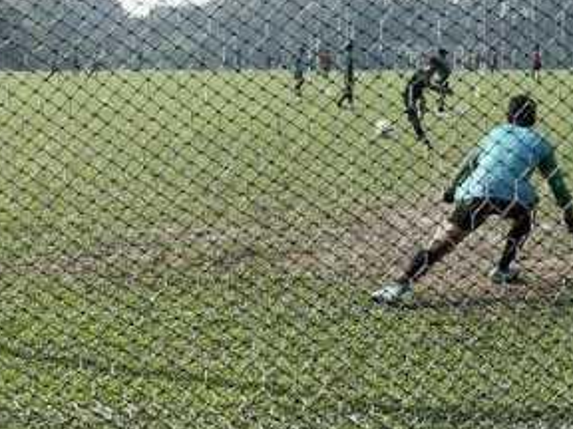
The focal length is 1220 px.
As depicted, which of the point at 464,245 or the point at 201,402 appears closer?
the point at 201,402

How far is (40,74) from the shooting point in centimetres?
597

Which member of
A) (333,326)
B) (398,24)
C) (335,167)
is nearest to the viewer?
(398,24)

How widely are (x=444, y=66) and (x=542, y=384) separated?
5.80ft

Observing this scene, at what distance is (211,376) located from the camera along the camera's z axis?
672cm

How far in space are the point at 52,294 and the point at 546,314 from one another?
3585 mm

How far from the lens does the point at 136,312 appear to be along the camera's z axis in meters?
8.42

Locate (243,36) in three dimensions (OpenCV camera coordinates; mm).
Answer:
(-185, -787, 5437)

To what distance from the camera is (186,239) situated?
11.5 m

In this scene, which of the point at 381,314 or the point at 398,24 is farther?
the point at 381,314

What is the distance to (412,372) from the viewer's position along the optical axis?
6.63 metres

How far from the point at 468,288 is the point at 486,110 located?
174 cm

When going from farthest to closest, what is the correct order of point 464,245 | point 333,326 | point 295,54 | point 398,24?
point 464,245 > point 333,326 > point 295,54 > point 398,24

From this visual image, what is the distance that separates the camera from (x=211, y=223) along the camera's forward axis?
12538mm

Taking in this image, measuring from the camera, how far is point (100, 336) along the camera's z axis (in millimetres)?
7725

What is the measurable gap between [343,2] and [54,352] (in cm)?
333

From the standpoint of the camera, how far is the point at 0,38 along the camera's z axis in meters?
5.36

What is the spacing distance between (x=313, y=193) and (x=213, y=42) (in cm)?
975

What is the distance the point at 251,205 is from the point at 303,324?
6.08 meters

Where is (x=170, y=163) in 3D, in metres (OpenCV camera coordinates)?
(-1.70, -0.76, 18.41)

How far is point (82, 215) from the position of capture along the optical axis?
43.5 ft

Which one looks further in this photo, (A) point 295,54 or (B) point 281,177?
(B) point 281,177

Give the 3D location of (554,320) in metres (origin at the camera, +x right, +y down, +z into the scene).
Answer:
(1.73, 0.69, 7.79)
